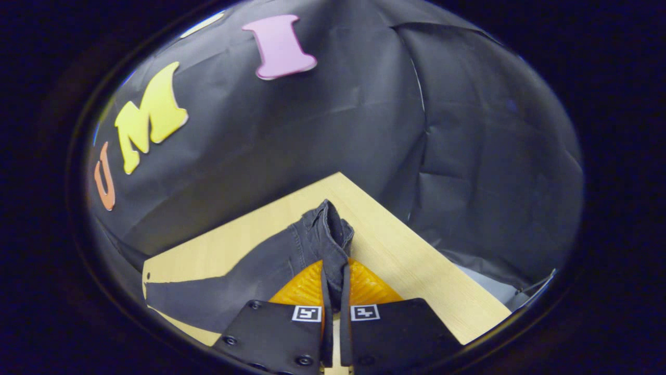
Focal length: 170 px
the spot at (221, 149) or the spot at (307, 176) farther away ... spot at (307, 176)
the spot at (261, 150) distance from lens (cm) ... 39.9
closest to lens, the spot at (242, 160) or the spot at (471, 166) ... spot at (242, 160)
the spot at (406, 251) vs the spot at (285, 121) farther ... spot at (285, 121)
